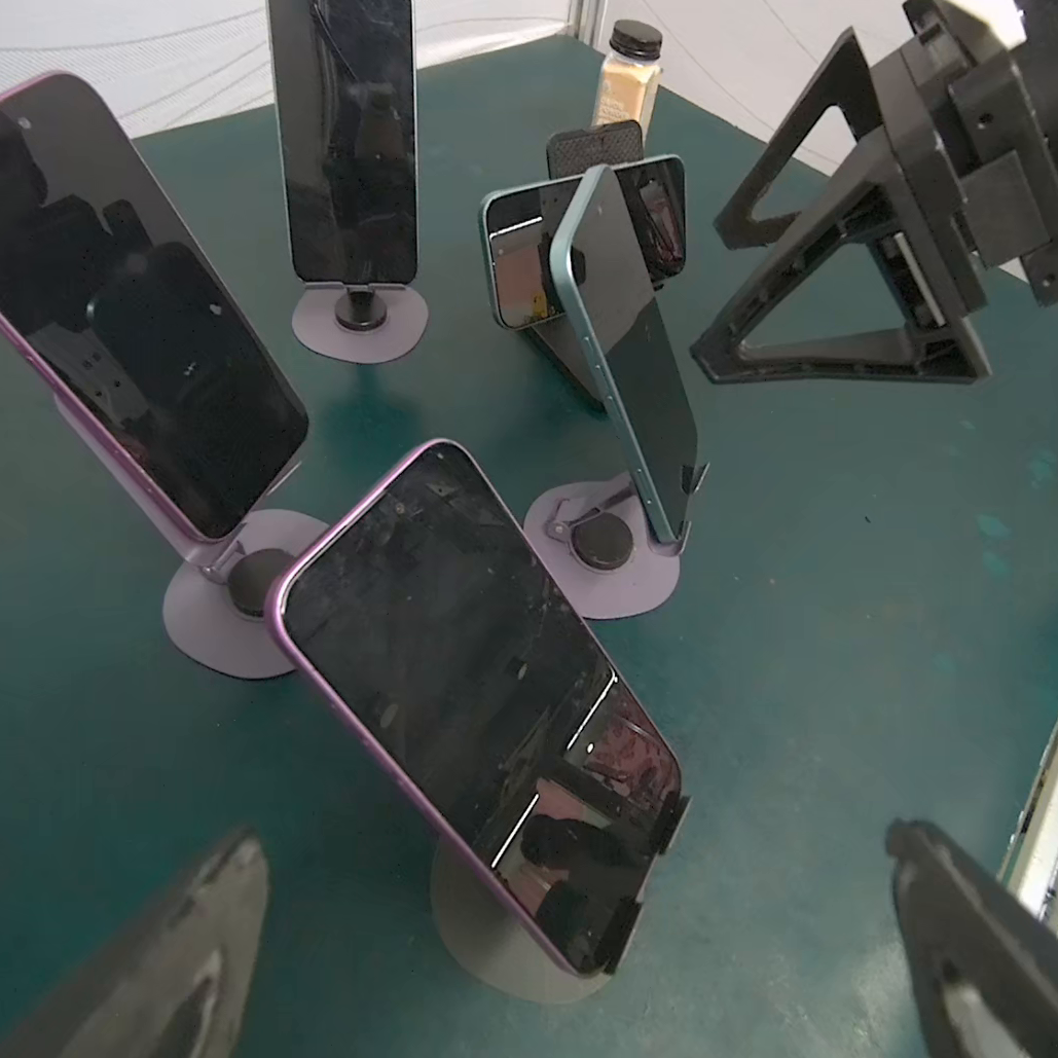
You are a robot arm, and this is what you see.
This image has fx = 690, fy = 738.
### How wide is the purple phone at <427, 620> where the fingers would close on it? Round it.
7 centimeters

### The purple phone at <427, 620> is how far from the camera? Round it.
18 centimeters

### Which is at a greater distance from the camera, the grey round stand at <488, 942> or the lilac phone stand at <358, 325>?
the lilac phone stand

